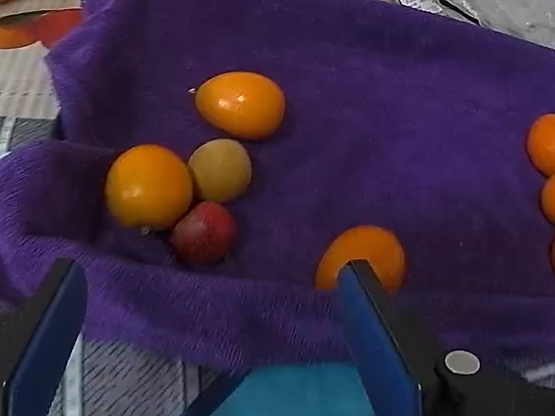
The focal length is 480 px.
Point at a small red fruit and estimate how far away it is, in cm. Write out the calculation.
Position in the image: (204, 233)
Opposite edges: (179, 259), (229, 212)
Apparent span = √((229 − 179)² + (259 − 212)²) = 69 px
True span ≈ 2.6 cm
Depth = focal length × true span ÷ apparent span = 480 × 2.6 ÷ 69 = 18.1 cm
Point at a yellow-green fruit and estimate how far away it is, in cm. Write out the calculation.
Position in the image: (221, 170)
Opposite edges: (212, 140), (231, 201)
Apparent span = √((231 − 212)² + (201 − 140)²) = 64 px
True span ≈ 2.6 cm
Depth = focal length × true span ÷ apparent span = 480 × 2.6 ÷ 64 = 19.5 cm
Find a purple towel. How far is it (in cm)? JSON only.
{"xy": [376, 71], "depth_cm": 28.5}
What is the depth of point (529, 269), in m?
0.19
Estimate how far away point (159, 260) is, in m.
0.18
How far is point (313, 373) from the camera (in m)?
0.16
